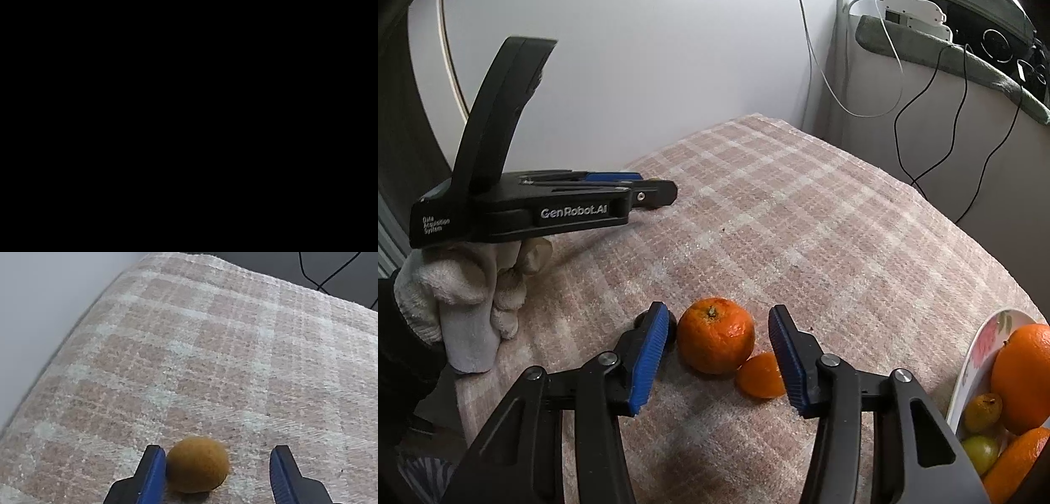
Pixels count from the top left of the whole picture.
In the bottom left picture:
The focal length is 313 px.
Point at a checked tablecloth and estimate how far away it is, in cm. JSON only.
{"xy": [325, 366], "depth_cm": 20.6}
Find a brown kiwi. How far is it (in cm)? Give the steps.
Pixel: (198, 465)
Edge pixels: (198, 436), (198, 493)
Size in the image = 493 - 436 = 57 px
Physical size ≈ 2.3 cm
Distance = focal length × physical size / size in the image = 313 × 2.3 / 57 = 12.6 cm
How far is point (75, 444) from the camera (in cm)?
13.1
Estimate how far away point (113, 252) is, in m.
0.232
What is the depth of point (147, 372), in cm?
17.0
